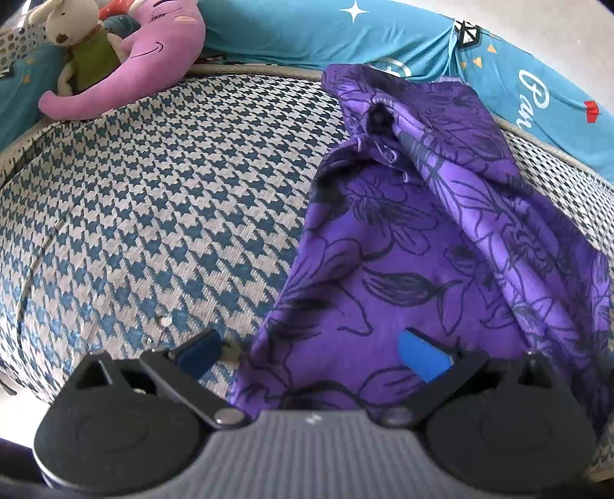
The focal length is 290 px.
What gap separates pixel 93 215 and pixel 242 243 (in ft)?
0.49

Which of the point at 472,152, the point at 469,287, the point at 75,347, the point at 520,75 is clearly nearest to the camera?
the point at 75,347

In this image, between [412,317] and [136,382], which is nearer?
[136,382]

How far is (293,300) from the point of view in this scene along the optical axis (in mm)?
155

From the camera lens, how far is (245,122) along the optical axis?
30.5 centimetres

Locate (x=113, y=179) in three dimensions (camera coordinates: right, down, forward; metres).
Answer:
(-0.202, -0.085, 0.229)

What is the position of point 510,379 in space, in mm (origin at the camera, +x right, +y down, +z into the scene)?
(62, 36, 68)

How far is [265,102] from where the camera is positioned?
0.34 m

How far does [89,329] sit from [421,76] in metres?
0.56

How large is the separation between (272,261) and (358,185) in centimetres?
10.4

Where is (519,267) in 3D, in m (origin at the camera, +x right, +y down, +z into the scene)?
(0.139, 0.002, 0.157)

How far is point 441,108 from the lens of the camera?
27.9 centimetres

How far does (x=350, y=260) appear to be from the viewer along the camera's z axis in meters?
0.18

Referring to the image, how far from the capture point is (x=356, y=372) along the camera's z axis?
14.2 cm

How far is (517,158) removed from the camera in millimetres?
328

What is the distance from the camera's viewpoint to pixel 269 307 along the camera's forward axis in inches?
6.64

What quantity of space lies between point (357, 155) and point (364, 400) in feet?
0.67

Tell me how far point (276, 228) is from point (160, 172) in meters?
0.14

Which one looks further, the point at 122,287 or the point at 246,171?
the point at 246,171

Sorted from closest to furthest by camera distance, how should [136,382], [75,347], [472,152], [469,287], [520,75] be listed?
1. [136,382]
2. [75,347]
3. [469,287]
4. [472,152]
5. [520,75]

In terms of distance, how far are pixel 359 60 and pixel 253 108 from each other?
0.23 m

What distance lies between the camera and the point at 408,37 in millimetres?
358

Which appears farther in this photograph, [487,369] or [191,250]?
[191,250]
